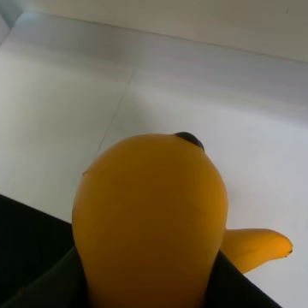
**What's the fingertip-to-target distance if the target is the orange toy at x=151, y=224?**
3.0 centimetres

